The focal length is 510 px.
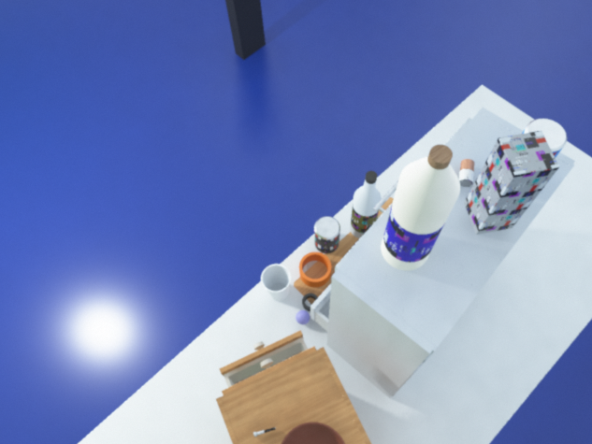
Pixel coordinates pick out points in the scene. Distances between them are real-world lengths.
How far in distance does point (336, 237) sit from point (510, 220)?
59.5cm

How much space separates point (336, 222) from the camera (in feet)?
4.776

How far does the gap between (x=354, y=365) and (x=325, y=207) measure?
1.056 m

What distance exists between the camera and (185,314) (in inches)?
82.84

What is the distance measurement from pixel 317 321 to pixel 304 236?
0.868m

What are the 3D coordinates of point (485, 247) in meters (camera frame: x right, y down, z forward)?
(0.352, 0.047, 0.945)

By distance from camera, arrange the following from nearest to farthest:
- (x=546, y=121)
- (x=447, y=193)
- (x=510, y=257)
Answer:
1. (x=447, y=193)
2. (x=546, y=121)
3. (x=510, y=257)

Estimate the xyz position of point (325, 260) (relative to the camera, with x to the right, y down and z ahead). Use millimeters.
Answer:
(87, 111, 1478)

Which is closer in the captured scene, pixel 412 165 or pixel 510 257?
pixel 412 165

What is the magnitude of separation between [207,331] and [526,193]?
94.1 cm

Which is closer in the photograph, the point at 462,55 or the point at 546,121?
the point at 546,121

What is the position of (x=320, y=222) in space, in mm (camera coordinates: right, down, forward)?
(69, 3, 1458)

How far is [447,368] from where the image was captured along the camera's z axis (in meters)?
1.371

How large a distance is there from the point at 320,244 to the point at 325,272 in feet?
0.292

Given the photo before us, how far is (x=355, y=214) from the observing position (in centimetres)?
143.9

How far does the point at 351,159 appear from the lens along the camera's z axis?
7.924 feet

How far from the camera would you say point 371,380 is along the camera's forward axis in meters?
1.340

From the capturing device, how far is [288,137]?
2.484 m

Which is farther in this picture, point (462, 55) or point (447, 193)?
point (462, 55)

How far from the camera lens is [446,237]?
0.957 m

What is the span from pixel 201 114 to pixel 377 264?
72.92 inches

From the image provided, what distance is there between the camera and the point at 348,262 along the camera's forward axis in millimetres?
942

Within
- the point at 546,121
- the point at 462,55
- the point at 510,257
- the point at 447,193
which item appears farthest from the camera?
the point at 462,55
